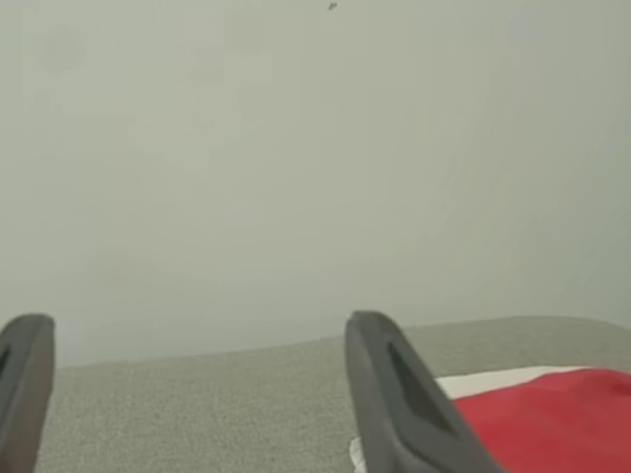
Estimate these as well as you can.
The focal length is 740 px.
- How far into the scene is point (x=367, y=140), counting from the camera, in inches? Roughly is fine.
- The camera is 24 in from point (x=367, y=140).
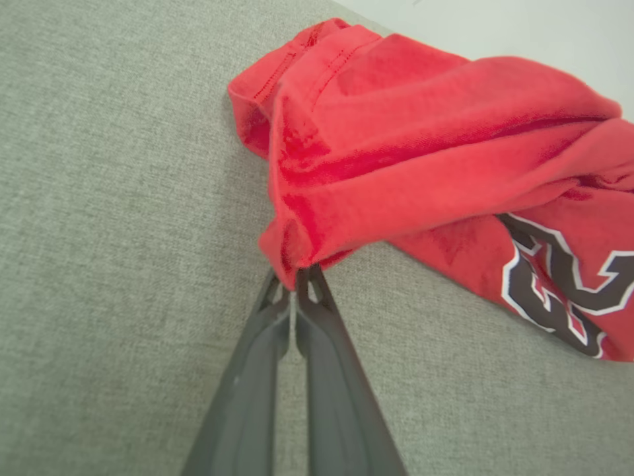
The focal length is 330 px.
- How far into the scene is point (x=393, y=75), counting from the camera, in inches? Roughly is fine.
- The camera is 6 in from point (x=393, y=75).
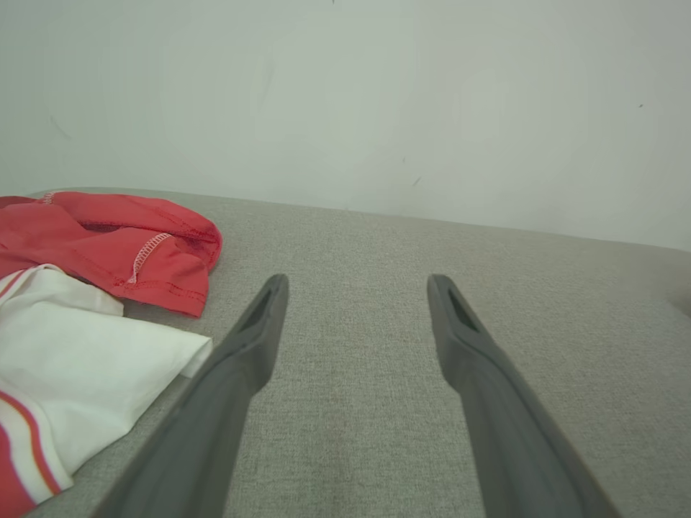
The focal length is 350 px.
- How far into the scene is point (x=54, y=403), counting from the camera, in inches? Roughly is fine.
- The camera is 7 in from point (x=54, y=403).
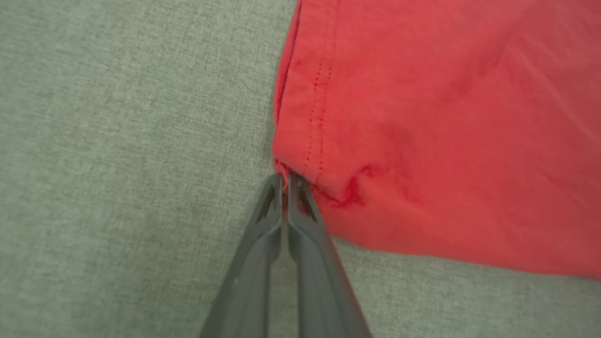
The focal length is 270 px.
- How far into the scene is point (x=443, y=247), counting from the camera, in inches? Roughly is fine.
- The camera is 4 in from point (x=443, y=247).
